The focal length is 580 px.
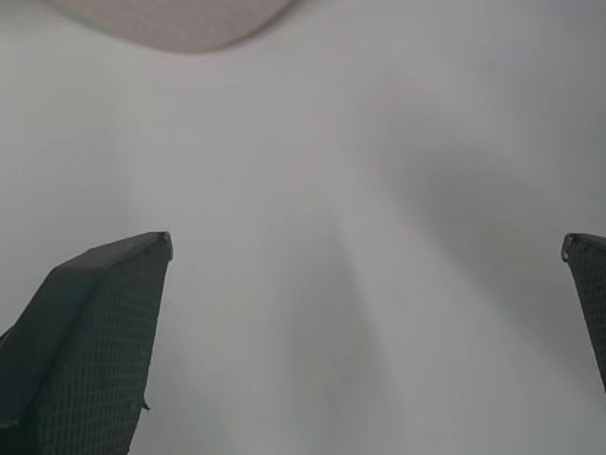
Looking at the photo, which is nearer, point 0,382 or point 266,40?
point 0,382

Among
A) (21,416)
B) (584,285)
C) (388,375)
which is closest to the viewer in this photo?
(21,416)

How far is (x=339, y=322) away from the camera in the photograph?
18.2 centimetres

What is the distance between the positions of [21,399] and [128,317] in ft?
0.078

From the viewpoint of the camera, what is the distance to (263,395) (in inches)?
6.88

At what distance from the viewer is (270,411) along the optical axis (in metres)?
0.172

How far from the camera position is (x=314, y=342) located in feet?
0.591

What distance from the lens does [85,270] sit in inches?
2.98

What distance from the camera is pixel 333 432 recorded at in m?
0.167

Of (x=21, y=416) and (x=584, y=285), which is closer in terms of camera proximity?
(x=21, y=416)

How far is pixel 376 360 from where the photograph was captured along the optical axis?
17.4cm

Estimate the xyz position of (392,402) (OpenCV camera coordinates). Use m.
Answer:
(0.026, 0.050, 0.167)

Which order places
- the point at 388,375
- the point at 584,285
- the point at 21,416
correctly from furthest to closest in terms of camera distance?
the point at 388,375 → the point at 584,285 → the point at 21,416

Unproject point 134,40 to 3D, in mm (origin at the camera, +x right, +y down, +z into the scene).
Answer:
(-68, -76, 232)

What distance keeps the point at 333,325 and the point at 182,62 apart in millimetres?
120

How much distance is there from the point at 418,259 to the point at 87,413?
0.433 feet

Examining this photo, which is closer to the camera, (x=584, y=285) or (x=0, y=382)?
(x=0, y=382)

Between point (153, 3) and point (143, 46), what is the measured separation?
17 millimetres

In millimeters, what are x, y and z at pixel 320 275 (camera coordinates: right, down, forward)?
(6, 15, 189)

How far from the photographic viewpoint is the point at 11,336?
0.066 metres

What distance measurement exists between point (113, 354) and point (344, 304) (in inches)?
4.51

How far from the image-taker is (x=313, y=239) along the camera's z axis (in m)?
0.195
